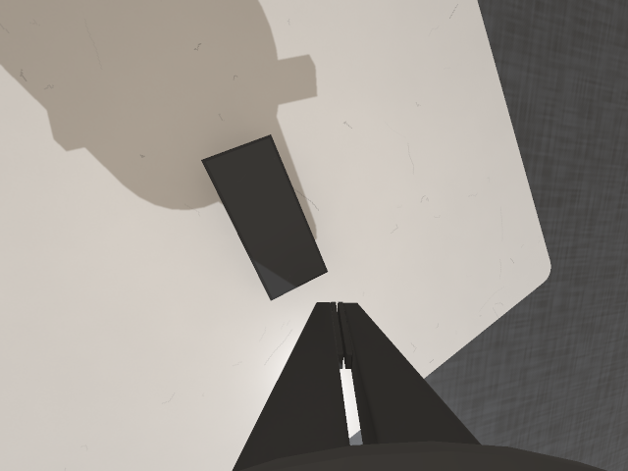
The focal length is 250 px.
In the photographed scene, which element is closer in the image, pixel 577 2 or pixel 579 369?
pixel 577 2

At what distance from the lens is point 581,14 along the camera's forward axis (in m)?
0.157

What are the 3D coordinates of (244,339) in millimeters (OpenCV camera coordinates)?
(-35, 52, 124)

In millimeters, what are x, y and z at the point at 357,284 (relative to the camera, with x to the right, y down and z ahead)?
(24, 27, 138)

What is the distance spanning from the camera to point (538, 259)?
0.572 ft

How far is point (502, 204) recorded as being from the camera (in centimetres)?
15.9

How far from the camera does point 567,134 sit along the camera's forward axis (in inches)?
6.61

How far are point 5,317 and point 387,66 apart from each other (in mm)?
200

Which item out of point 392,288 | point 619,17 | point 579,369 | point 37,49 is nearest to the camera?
point 37,49

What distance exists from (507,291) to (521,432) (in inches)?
4.96

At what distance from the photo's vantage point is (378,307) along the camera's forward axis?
143 millimetres

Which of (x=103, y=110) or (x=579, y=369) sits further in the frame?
(x=579, y=369)

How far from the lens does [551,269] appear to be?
182 millimetres

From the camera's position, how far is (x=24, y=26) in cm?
8.7

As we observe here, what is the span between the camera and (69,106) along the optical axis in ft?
0.307

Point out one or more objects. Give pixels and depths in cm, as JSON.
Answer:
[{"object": "block", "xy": [266, 215], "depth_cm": 10.1}]

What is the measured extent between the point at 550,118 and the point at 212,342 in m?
0.246

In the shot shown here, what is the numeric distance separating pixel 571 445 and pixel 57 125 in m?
0.419
